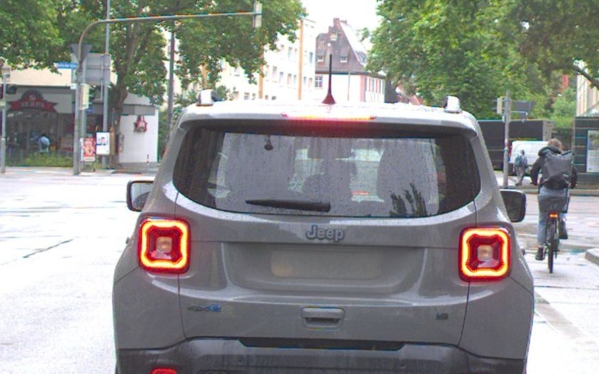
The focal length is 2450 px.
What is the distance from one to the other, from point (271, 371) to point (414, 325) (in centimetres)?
60

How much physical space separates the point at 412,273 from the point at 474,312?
0.97ft

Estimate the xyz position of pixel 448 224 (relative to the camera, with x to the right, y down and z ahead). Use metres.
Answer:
(0.60, 0.15, 9.81)

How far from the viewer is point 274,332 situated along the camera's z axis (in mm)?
9842

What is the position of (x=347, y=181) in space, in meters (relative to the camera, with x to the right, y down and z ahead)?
(0.19, -0.02, 9.93)

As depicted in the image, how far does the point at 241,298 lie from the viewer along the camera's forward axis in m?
9.89

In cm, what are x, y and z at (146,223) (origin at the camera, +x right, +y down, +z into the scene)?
(-63, 15, 1008)

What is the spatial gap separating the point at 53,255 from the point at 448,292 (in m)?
21.2

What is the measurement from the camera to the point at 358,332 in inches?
387

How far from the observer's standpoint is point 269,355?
9.88 metres

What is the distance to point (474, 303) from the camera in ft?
32.4

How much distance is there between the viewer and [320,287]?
9872mm

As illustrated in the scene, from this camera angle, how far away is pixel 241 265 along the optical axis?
9901mm

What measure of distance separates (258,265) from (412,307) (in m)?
0.64

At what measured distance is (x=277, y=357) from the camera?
9843 millimetres

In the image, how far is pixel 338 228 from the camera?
989cm

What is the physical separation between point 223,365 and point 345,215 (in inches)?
30.6
